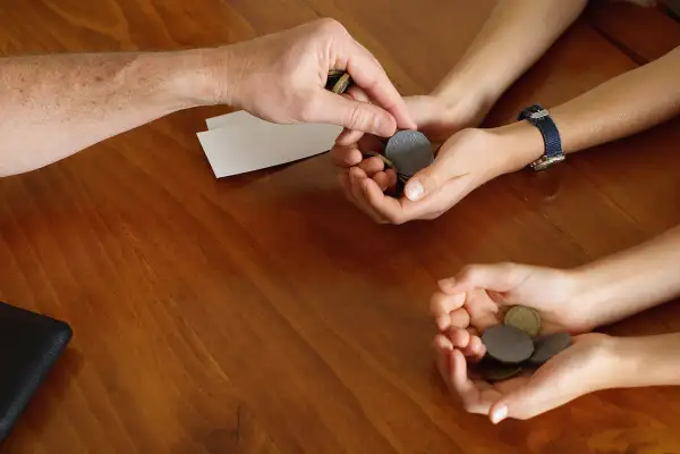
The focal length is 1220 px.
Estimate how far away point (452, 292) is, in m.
0.717
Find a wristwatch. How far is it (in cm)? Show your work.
Pixel: (546, 134)
Opposite edges: (534, 104), (553, 164)
Size in the image = √((553 − 534)² + (164 − 104)²) = 63 px
True size ≈ 4.1 cm
Depth = focal length × true size ÷ size in the image = 1220 × 4.1 ÷ 63 = 79.4 cm
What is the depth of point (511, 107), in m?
0.859
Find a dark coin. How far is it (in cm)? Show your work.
Pixel: (508, 344)
Opposite edges: (482, 336), (533, 352)
Size in the image = √((533 − 482)² + (352 − 336)²) = 53 px
True size ≈ 3.1 cm
Depth = focal length × true size ÷ size in the image = 1220 × 3.1 ÷ 53 = 71.4 cm
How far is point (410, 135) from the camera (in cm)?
81.0
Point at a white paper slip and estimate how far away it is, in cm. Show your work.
Pixel: (261, 143)
Opposite edges: (201, 145), (337, 136)
Size in the image = √((337 − 201)² + (145 − 136)²) = 136 px
True size ≈ 9.3 cm
Depth = focal length × true size ÷ size in the image = 1220 × 9.3 ÷ 136 = 83.4 cm
